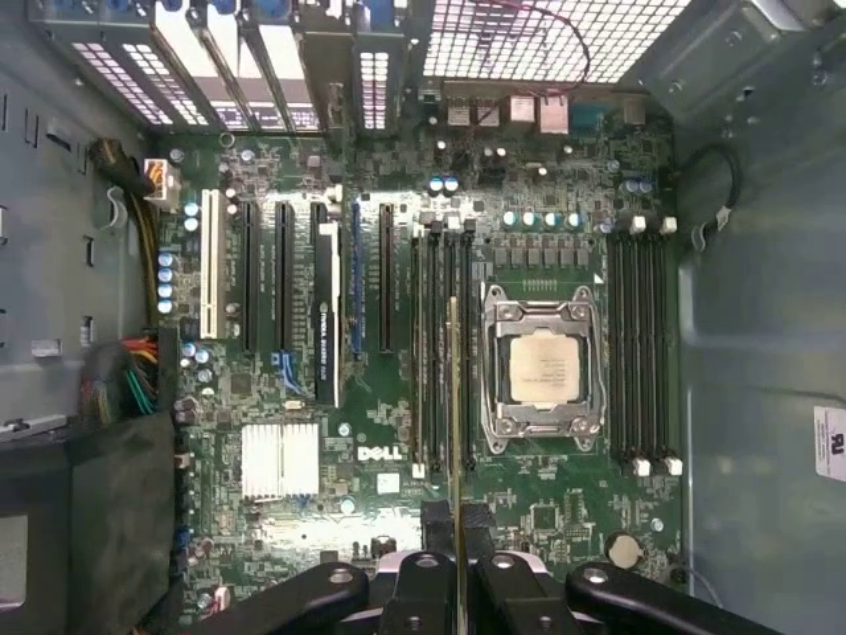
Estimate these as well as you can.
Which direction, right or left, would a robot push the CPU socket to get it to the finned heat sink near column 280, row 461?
left

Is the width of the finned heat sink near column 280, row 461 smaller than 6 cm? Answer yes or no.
yes

